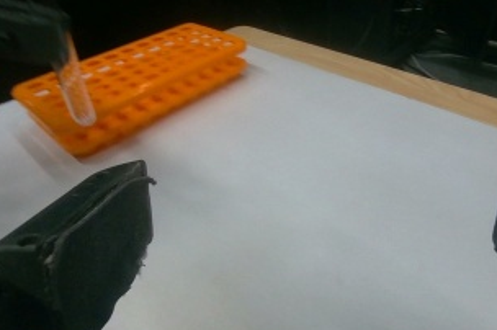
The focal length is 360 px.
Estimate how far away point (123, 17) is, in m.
1.11
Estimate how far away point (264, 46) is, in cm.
60.6
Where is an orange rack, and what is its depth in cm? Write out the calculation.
Pixel: (154, 74)
Edge pixels: (40, 124), (242, 50)
Apparent span = √((242 - 40)² + (124 - 50)²) = 215 px
Real span ≈ 23.3 cm
Distance from the camera = focal length · real span / apparent span = 360 · 23.3 / 215 = 39.0 cm
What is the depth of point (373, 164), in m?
0.33
